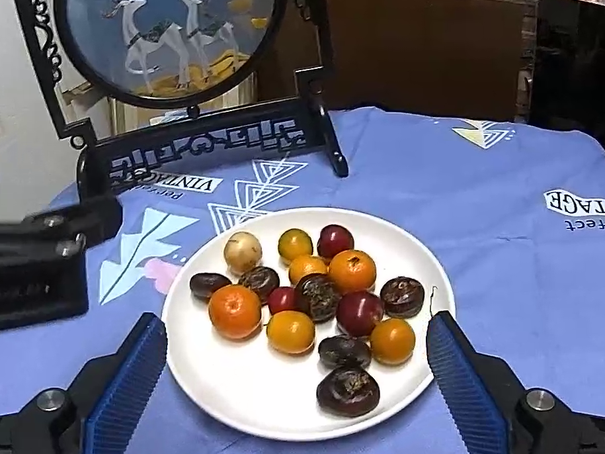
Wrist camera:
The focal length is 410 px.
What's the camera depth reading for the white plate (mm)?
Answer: 303 mm
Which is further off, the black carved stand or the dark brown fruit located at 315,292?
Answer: the black carved stand
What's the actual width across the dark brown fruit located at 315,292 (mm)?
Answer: 38 mm
